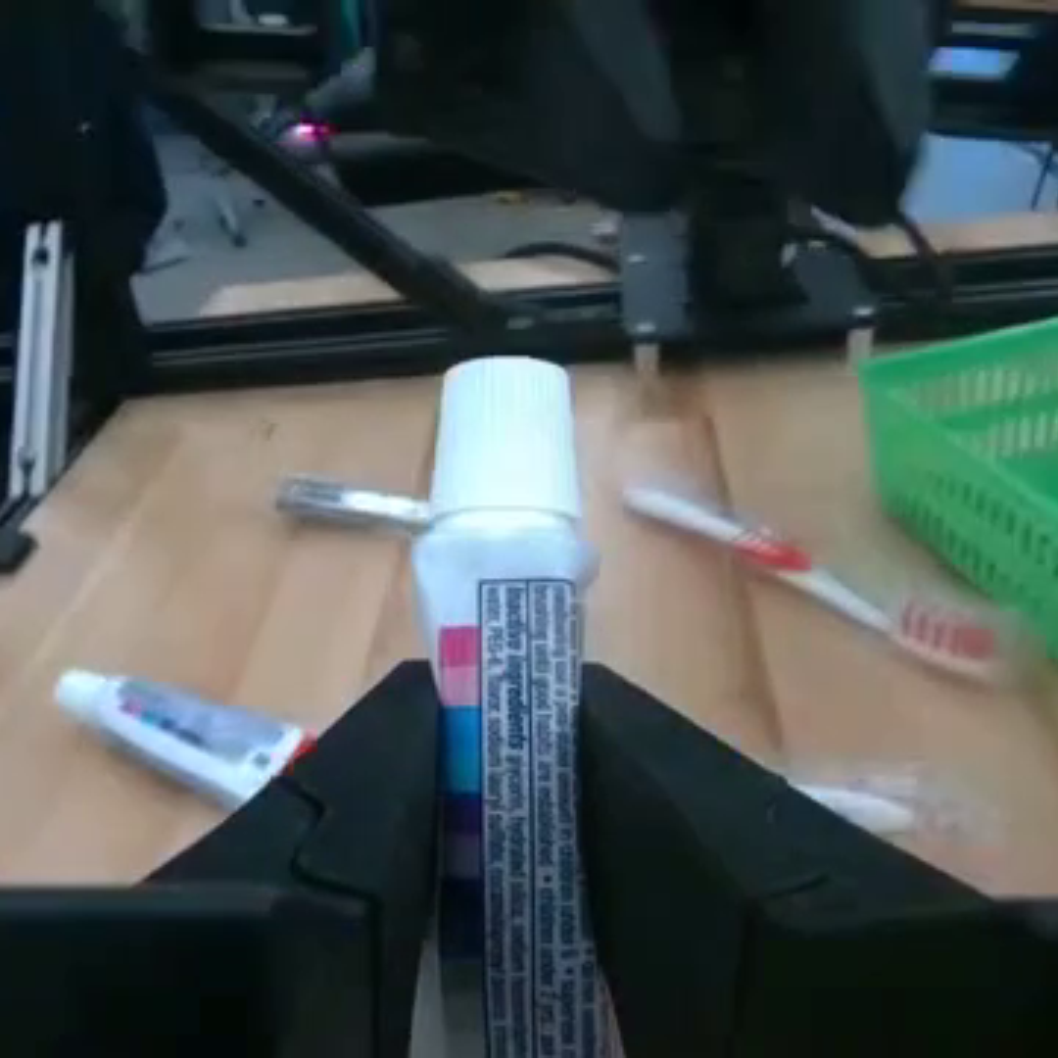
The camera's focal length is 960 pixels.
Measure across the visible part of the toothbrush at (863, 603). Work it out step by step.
Physical size ~ 14.9 cm
Edges: (629, 507), (1004, 661)
Size in pixels = sqrt((1004 - 629)**2 + (661 - 507)**2) = 405 px
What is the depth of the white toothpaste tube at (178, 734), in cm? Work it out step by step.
Physical size ~ 2.7 cm
Edges: (165, 775), (190, 697)
Size in pixels = sqrt((190 - 165)**2 + (775 - 697)**2) = 82 px
Depth = focal length * physical size / size in pixels = 960 * 2.7 / 82 = 31.6 cm
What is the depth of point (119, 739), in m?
0.314
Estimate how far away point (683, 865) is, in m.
0.072
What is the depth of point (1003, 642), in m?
0.299
